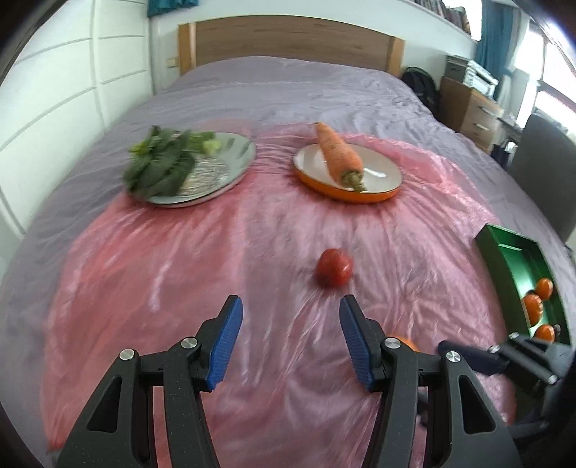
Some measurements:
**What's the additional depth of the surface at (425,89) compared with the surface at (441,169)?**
about 0.764 m

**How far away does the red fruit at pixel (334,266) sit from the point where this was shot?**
about 0.180 m

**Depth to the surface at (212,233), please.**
about 0.212 m

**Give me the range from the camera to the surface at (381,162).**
about 0.336 m

